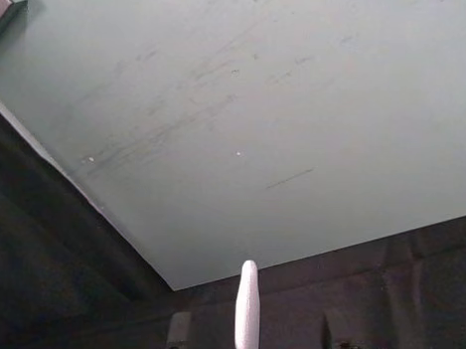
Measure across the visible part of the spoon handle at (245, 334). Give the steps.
Real span ≈ 1.1 cm
Edge pixels: (234, 334), (259, 334)
Span in the image = 259 − 234 = 25 px
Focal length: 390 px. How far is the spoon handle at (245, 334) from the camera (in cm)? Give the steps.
Depth = focal length × real span ÷ span in the image = 390 × 1.1 ÷ 25 = 17.2 cm
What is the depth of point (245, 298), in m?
0.16
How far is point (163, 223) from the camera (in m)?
0.94
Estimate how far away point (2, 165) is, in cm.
86.3
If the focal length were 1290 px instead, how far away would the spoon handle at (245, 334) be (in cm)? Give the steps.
Depth = focal length × real span ÷ span in the image = 1290 × 1.1 ÷ 25 = 56.8 cm
